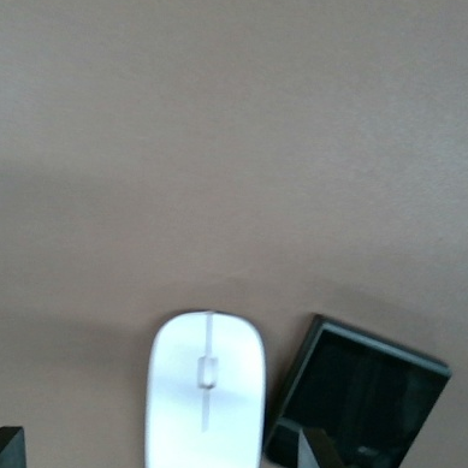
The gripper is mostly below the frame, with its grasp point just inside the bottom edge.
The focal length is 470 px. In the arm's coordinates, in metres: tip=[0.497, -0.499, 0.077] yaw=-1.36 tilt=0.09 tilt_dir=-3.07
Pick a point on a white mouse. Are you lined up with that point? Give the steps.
White mouse: at (207, 356)
Going straight down, the gripper lands at: (171, 383)
Error right in the image ~ 0.017 m
Error up in the image ~ 0.014 m
Image right, in the arm's axes = (cos(yaw), sin(yaw)) = (cos(-1.36), sin(-1.36)) = (0.209, -0.978)
Image up, in the arm's axes = (-sin(yaw), cos(yaw)) = (0.978, 0.209)
Move = error right * image right + error up * image up = 0.017 * (0.209, -0.978) + 0.014 * (0.978, 0.209) = (0.017, -0.014) m
Target = tip + move = (0.497, -0.499) + (0.017, -0.014) = (0.514, -0.513) m
Length of the move = sqrt(0.017**2 + (-0.014)**2) = 0.022 m
Lined up (within 0.02 m)? 0.022 >= 0.02, so no
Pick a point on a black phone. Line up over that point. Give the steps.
Black phone: at (360, 386)
Going straight down, the gripper lands at: (171, 383)
Error right in the image ~ 0.095 m
Error up in the image ~ -0.008 m
Image right, in the arm's axes = (cos(yaw), sin(yaw)) = (cos(-1.36), sin(-1.36)) = (0.209, -0.978)
Image up, in the arm's axes = (-sin(yaw), cos(yaw)) = (0.978, 0.209)
Move = error right * image right + error up * image up = 0.095 * (0.209, -0.978) + (-0.008) * (0.978, 0.209) = (0.012, -0.095) m
Target = tip + move = (0.497, -0.499) + (0.012, -0.095) = (0.509, -0.594) m
Length of the move = sqrt(0.012**2 + (-0.095)**2) = 0.096 m
Lined up already (within 0.02 m)? 0.096 >= 0.02, so no
